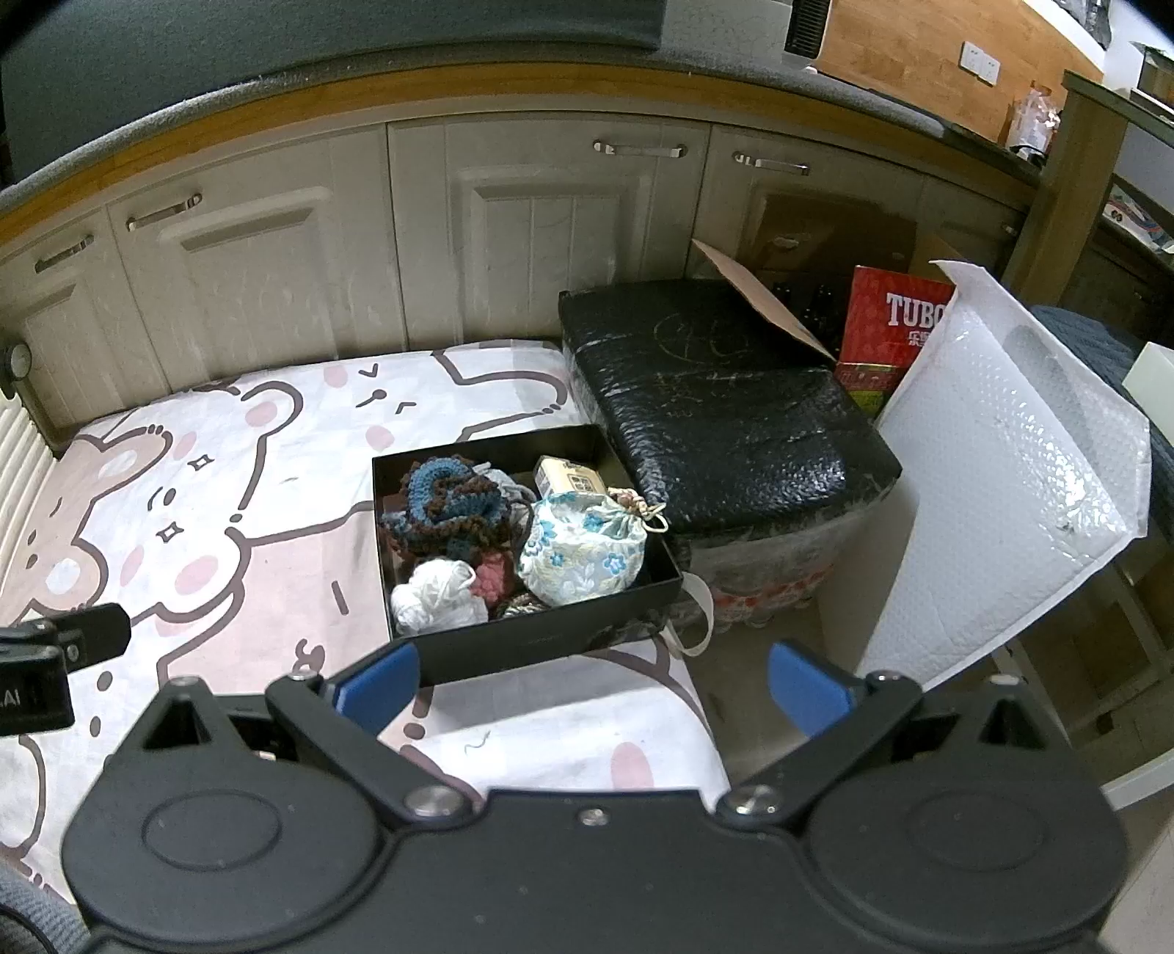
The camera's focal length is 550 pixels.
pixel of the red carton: (892, 331)
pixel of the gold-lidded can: Gold-lidded can not found.
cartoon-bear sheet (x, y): (221, 514)
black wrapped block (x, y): (720, 397)
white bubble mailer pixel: (1006, 500)
